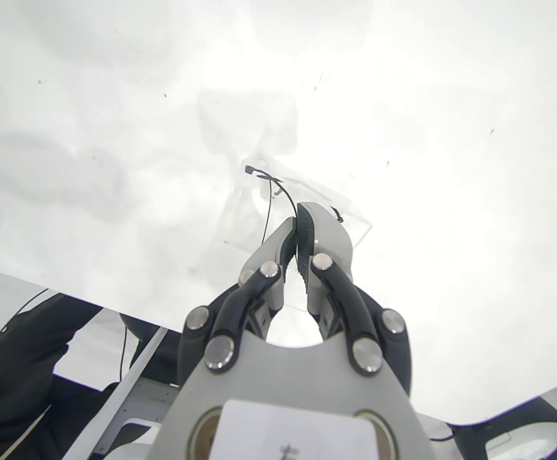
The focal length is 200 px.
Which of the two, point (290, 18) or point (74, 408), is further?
point (74, 408)

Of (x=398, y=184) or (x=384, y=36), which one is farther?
(x=398, y=184)

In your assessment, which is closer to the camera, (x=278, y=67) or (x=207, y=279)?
(x=278, y=67)

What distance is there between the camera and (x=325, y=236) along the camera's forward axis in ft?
0.303

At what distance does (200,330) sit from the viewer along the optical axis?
6.8cm

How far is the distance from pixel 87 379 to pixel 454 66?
7.930 ft

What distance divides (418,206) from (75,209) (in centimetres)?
29.4

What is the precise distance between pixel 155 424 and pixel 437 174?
0.780 metres

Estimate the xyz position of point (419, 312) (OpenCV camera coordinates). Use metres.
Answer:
(0.143, 0.113, 0.224)

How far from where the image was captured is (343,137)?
145mm

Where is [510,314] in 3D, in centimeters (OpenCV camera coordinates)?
(25.2, 11.6, 22.7)

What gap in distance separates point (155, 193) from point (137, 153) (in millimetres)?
32

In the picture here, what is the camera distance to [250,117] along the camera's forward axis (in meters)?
0.139

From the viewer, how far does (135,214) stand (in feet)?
0.550

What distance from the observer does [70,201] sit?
16.2 centimetres

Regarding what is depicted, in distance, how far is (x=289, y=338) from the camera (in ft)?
0.787

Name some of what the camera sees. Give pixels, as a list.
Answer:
- clear plastic bag (313, 191)
- thin black zip tie (281, 186)

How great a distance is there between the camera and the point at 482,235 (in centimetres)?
18.3
